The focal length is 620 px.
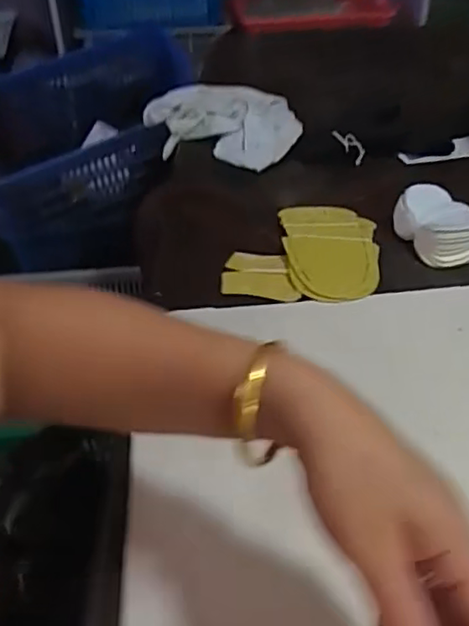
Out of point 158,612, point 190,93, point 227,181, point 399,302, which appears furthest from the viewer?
point 190,93

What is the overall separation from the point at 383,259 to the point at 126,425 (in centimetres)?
39.7

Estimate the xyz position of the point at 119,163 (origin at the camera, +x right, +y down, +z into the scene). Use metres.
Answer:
(-0.296, -0.389, 1.571)

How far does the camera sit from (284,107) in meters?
0.978

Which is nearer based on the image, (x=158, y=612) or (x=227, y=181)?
(x=158, y=612)

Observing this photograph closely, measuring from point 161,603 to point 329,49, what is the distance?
151.3 cm

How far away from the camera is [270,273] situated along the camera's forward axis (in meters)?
0.655

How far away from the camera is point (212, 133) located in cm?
94.5

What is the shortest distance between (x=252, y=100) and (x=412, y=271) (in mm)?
498

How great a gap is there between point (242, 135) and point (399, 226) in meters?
0.330

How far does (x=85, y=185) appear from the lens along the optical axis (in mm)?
1641

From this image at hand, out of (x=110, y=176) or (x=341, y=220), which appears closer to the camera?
(x=341, y=220)

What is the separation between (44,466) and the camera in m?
1.095

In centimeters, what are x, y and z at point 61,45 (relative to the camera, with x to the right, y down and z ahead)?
(-61.5, -95.5, 214.7)

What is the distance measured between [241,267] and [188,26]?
1.579 m

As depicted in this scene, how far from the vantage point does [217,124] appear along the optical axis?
948 millimetres

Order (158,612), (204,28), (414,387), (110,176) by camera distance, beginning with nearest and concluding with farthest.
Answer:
(158,612), (414,387), (110,176), (204,28)

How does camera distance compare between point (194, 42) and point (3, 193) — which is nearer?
point (3, 193)

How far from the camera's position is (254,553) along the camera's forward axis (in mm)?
406

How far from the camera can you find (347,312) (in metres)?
0.601

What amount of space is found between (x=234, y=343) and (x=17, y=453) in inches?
35.41

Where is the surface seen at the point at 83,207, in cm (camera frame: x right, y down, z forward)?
(-39.5, -27.9, 160.7)

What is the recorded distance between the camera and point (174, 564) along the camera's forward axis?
0.403 m
